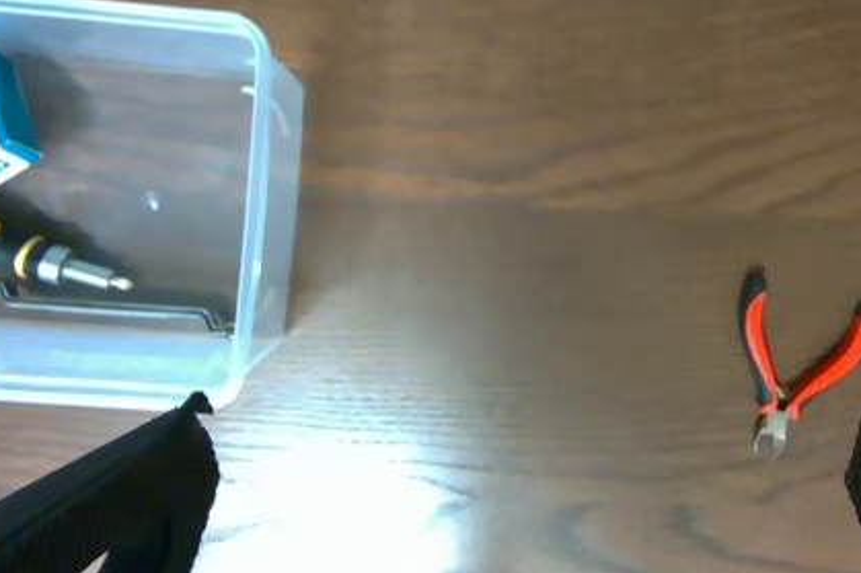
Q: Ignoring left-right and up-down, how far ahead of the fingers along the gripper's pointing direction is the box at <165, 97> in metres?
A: 0.322
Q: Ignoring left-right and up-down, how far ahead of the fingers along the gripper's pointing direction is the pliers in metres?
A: 0.252
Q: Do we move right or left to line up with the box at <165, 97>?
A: left
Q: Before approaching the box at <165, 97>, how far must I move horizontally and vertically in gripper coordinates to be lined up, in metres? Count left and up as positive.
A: (0.220, -0.029)
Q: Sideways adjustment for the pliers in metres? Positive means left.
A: -0.151
